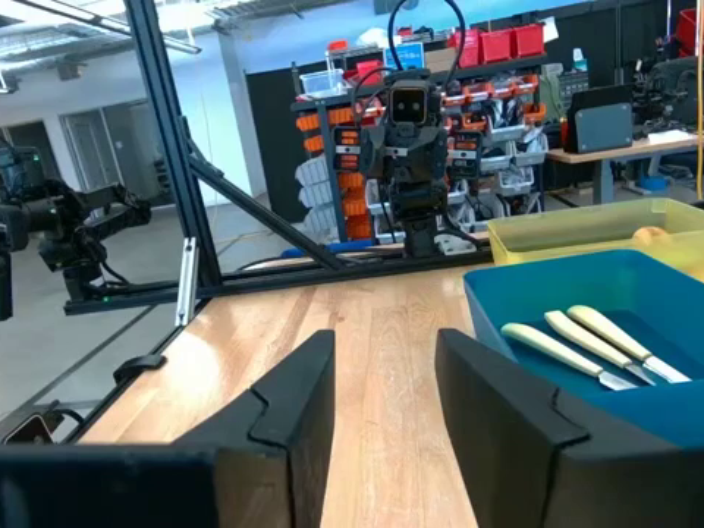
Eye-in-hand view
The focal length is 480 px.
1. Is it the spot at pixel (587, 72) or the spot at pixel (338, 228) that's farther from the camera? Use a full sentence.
Comparing the spot at pixel (338, 228) and the spot at pixel (587, 72), the more distant object is the spot at pixel (587, 72).
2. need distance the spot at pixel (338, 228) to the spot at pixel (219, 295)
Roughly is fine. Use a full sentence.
Measured in 3D, the distance from the spot at pixel (338, 228) to the spot at pixel (219, 295) is 2.1 meters.
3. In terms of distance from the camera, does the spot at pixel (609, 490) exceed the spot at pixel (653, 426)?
no
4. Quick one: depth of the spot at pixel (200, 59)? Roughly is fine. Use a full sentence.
The spot at pixel (200, 59) has a depth from the camera of 4.5 meters.
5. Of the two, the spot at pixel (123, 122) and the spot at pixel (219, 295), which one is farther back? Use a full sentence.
Given the spot at pixel (123, 122) and the spot at pixel (219, 295), the farther one from the lens is the spot at pixel (123, 122).
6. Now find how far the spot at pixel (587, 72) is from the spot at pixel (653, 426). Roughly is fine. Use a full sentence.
The distance of the spot at pixel (653, 426) from the spot at pixel (587, 72) is about 4.1 meters.
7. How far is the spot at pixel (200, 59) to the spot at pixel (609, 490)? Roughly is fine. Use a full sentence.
The Euclidean distance from the spot at pixel (200, 59) to the spot at pixel (609, 490) measures 5.1 meters.
